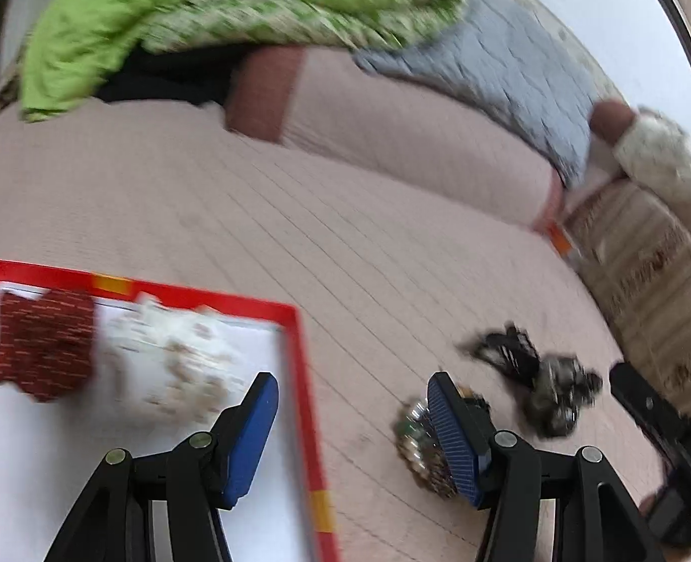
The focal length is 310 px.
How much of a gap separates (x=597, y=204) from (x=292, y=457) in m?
0.901

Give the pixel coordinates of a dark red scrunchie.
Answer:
[40,345]

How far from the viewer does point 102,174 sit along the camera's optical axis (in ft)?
0.834

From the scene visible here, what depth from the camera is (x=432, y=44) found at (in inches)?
16.41

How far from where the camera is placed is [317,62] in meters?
0.413

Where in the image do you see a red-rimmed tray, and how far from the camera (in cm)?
(301, 365), 18.7 cm

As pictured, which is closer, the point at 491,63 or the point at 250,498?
the point at 250,498

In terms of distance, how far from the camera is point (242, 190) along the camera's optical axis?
32.9 centimetres

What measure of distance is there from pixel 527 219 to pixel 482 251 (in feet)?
1.028

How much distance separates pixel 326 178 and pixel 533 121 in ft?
1.630

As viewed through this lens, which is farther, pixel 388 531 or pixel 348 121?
pixel 348 121

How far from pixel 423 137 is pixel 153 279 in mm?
490

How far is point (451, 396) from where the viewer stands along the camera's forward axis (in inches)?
3.66

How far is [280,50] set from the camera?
395 millimetres

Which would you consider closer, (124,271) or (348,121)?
(124,271)

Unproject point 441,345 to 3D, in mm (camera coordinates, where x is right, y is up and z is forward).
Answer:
(94, -63, 290)

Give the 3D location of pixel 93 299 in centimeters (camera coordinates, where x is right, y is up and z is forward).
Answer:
(-17.4, -1.0, 16.1)

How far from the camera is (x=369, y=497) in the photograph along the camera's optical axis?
166 mm

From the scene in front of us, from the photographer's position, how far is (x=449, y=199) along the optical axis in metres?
0.590

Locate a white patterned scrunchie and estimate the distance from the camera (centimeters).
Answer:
(175,360), 14.2 centimeters

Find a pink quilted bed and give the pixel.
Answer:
(306, 224)
